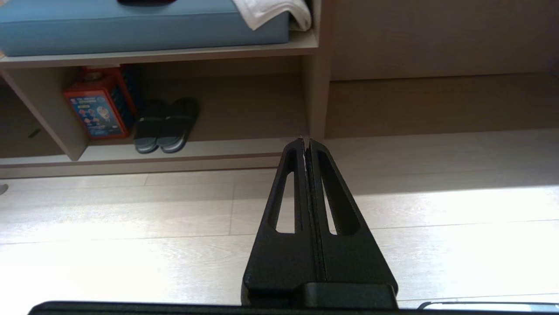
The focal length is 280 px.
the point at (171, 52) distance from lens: 69.9 cm
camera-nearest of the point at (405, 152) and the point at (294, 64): the point at (405, 152)
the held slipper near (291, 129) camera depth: not in frame
